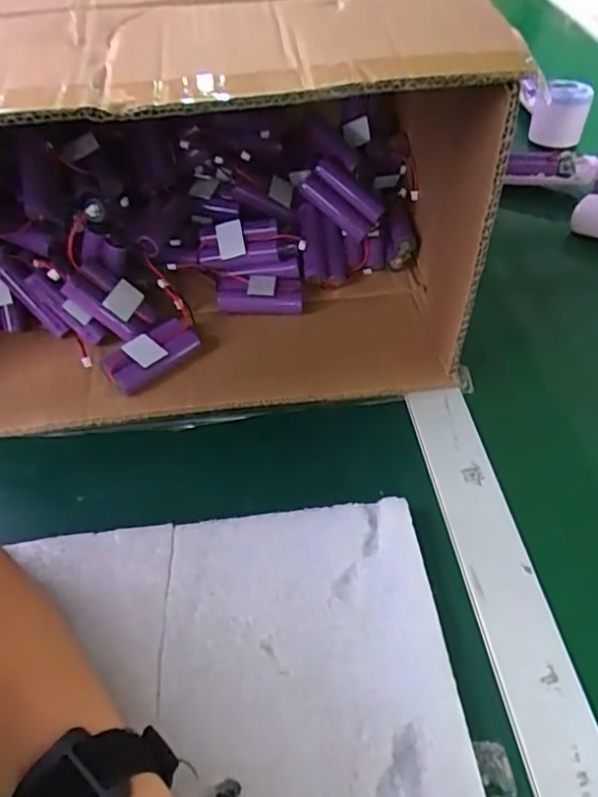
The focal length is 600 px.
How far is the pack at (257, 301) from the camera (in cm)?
48.3
